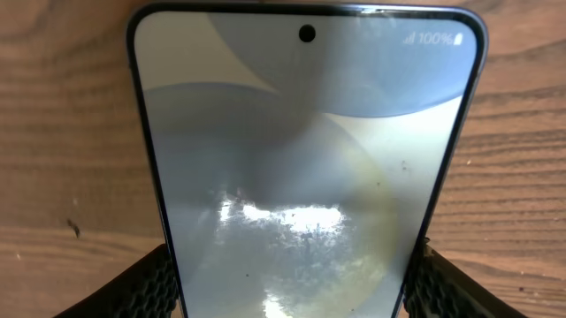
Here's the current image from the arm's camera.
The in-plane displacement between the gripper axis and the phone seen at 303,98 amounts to 0.5 centimetres right and 5.6 centimetres up.
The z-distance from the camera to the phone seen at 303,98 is 6.3 centimetres.
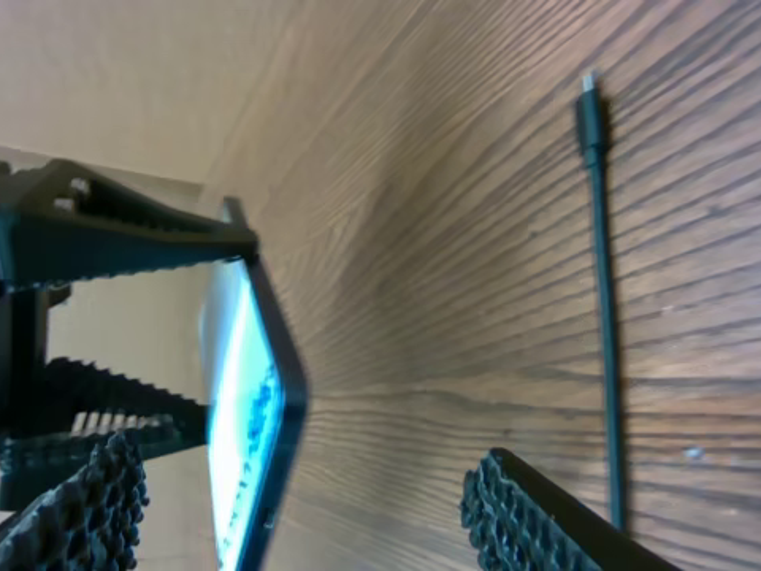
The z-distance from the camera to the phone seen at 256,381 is 13.4 centimetres.
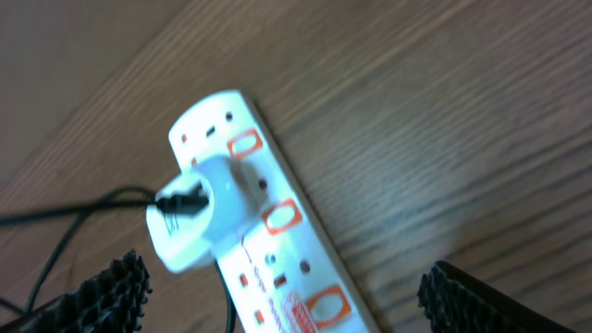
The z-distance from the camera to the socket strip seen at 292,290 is 16.5 centimetres.
